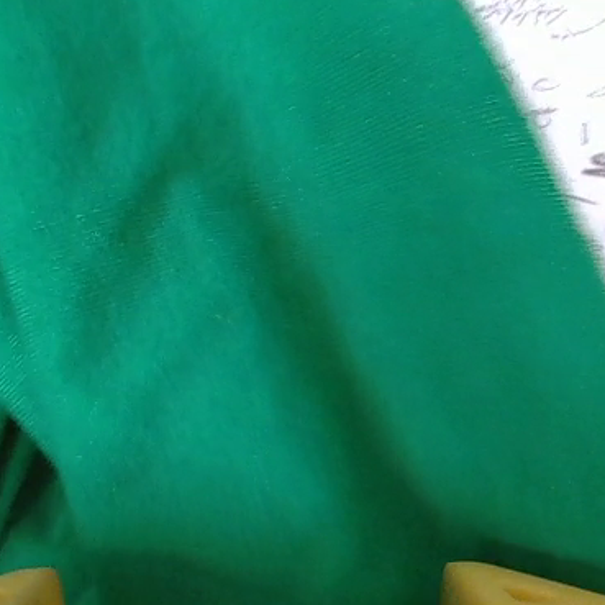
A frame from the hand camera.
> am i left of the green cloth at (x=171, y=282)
no
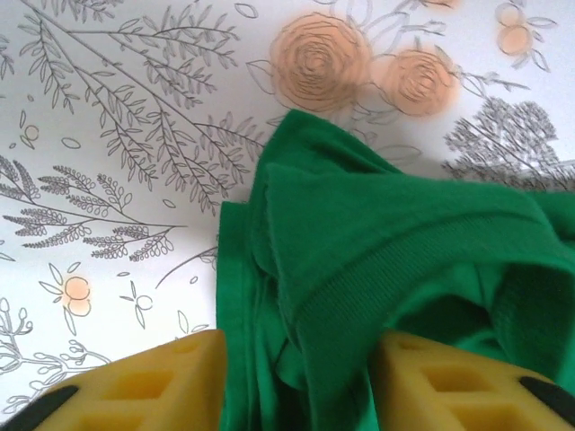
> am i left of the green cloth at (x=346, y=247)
yes
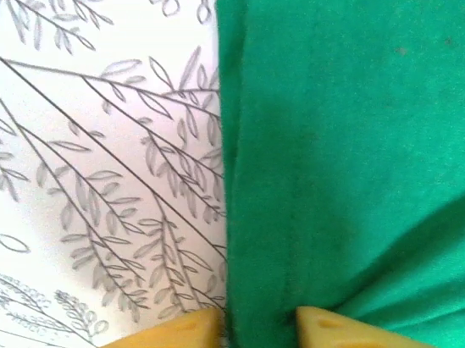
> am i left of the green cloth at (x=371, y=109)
yes
